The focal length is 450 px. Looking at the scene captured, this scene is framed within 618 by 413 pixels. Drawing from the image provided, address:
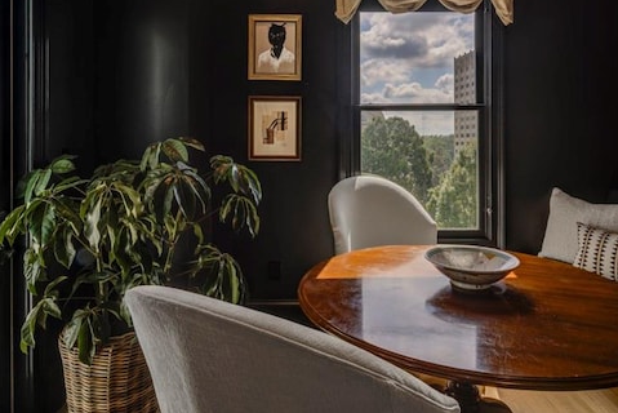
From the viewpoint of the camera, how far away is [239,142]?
2813mm

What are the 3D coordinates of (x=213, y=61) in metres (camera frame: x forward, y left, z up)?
(2.75, 0.59, 0.90)

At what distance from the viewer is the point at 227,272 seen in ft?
5.78

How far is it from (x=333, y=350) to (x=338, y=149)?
2.30 metres

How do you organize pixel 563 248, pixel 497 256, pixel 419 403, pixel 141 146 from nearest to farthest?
pixel 419 403, pixel 497 256, pixel 141 146, pixel 563 248

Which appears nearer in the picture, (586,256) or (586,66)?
(586,256)

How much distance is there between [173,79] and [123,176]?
0.75m

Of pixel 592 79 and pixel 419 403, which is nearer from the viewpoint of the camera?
pixel 419 403

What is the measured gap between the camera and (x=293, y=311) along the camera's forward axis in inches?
113

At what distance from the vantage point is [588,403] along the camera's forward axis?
1.96 metres

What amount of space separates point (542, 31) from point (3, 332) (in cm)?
326

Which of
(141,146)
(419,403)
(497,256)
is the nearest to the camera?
(419,403)

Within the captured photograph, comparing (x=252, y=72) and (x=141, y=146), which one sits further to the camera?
(x=252, y=72)

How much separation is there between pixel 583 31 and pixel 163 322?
3162mm

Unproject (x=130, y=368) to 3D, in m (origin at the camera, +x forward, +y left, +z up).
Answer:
(1.67, 0.66, -0.60)

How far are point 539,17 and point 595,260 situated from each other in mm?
1562

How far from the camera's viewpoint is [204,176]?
2546mm

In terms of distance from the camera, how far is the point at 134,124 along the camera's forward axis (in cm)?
213

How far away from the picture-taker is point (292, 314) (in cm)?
287

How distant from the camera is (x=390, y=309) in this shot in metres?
1.15

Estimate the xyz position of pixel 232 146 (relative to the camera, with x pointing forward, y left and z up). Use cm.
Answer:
(281, 48, 38)

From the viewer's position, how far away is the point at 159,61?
216cm

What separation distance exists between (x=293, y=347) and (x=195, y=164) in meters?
2.02
